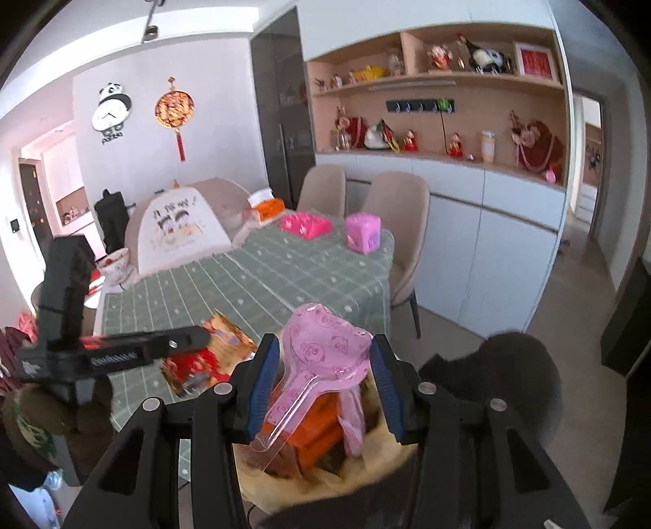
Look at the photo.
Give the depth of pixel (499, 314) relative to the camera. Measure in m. 1.122 metres
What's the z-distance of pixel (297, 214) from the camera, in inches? 34.9 inches
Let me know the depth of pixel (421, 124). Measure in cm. 126.5 centimetres
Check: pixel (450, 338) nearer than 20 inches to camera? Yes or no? no
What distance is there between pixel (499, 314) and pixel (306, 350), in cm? 140.3 centimetres
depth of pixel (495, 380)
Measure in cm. 22.2 centimetres
